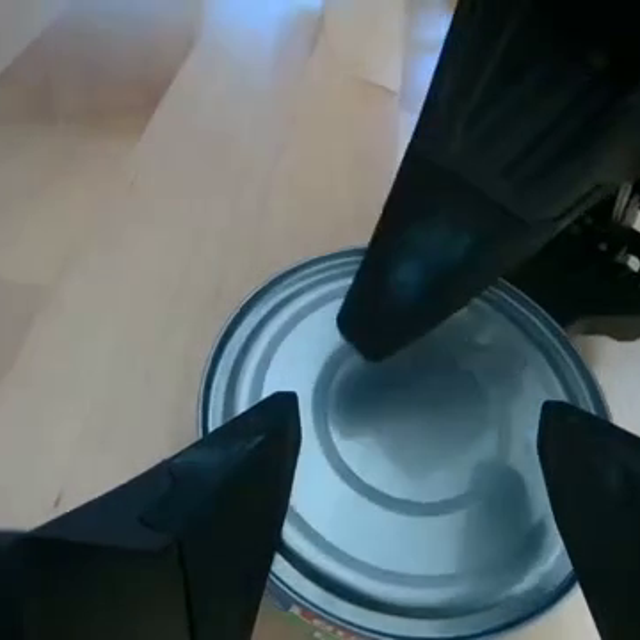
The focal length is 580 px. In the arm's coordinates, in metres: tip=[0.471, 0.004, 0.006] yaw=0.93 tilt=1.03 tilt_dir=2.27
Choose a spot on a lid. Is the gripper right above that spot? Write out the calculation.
Lid: at (408, 447)
Spot straight below the gripper: (396, 442)
Error right in the picture ≈ 0.003 m
Error up in the picture ≈ 0.000 m
Picture right, in the arm's axes = (cos(yaw), sin(yaw)) = (cos(0.93), sin(0.93)) = (0.598, 0.802)
Picture up, in the arm's axes = (-sin(yaw), cos(yaw)) = (-0.802, 0.598)
Move = error right × picture right + error up × picture up = 0.003 × (0.598, 0.802) + 0.000 × (-0.802, 0.598) = (0.002, 0.002) m
Goal = tip + move = (0.471, 0.004) + (0.002, 0.002) = (0.473, 0.006) m
Distance to move = √(0.002² + 0.002²) = 0.003 m
Lined up (within 0.02 m)? 0.003 < 0.02, so yes
